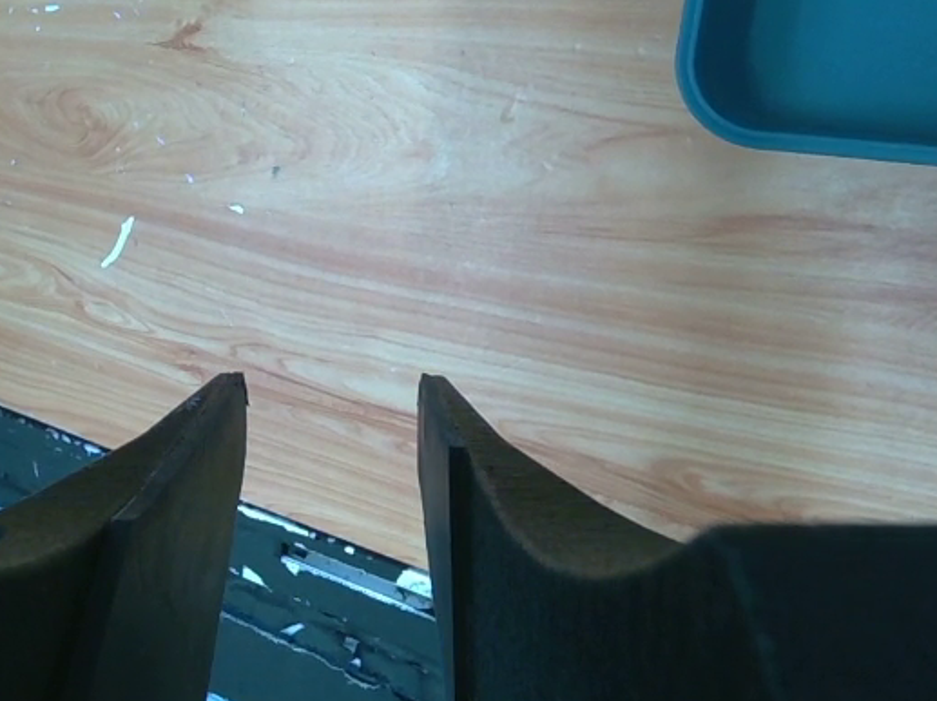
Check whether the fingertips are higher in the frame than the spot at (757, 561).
Yes

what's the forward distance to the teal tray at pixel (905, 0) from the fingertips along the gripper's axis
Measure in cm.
Approximately 10.6 cm

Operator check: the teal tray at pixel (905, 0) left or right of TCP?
Right

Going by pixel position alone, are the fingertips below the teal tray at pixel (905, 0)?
Yes

